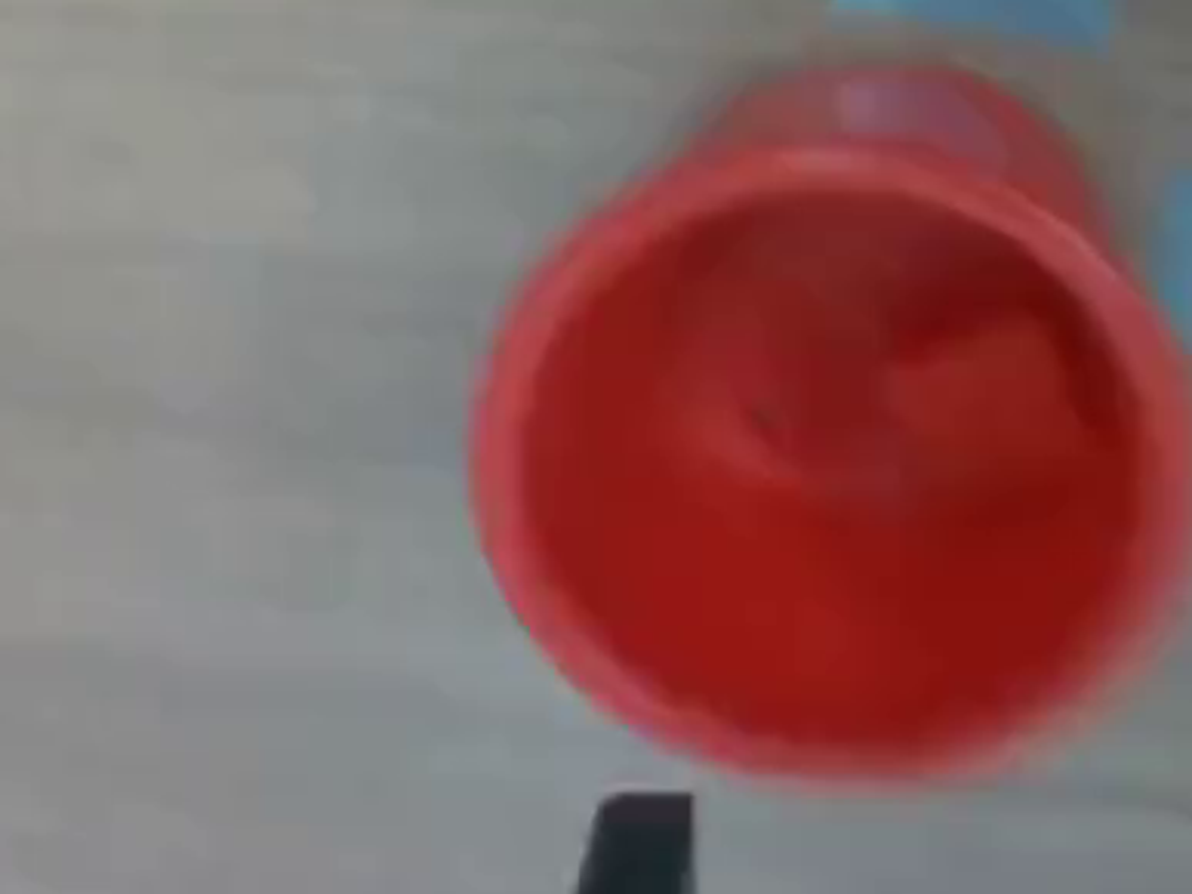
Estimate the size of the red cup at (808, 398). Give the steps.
Physical size ~ 9.2 cm
Edges: (637, 187), (1064, 713)
Size in the image = sqrt((1064 - 637)**2 + (713 - 187)**2) = 677 px
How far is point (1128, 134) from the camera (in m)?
0.30
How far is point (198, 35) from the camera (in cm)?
30.4
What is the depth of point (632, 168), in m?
0.31
